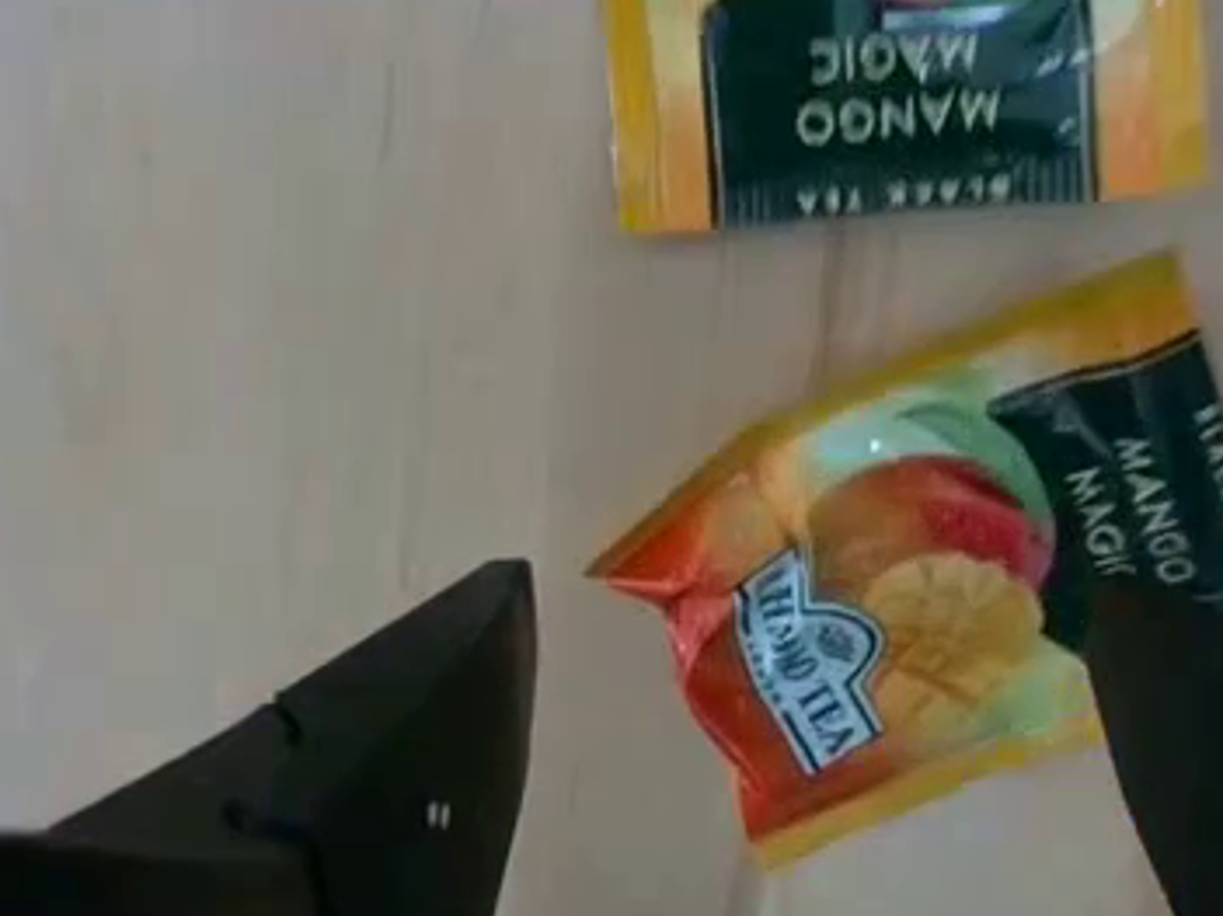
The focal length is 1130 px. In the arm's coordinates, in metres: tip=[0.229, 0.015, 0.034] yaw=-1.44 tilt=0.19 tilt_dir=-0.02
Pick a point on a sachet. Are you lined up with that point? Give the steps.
Sachet: at (945, 593)
Spot straight below the gripper: (805, 542)
Gap right in the picture ≈ 0.017 m
Gap up in the picture ≈ -0.007 m
Picture right, in the arm's axes = (cos(yaw), sin(yaw)) = (cos(-1.44), sin(-1.44)) = (0.130, -0.991)
Picture up, in the arm's axes = (-sin(yaw), cos(yaw)) = (0.991, 0.130)
Move = gap right × picture right + gap up × picture up = 0.017 × (0.130, -0.991) + (-0.007) × (0.991, 0.130) = (-0.005, -0.018) m
New position = tip + move = (0.229, 0.015) + (-0.005, -0.018) = (0.224, -0.003) m
Distance to move = √((-0.005)² + (-0.018)²) = 0.019 m
Lined up (within 0.02 m)? 0.019 < 0.02, so yes
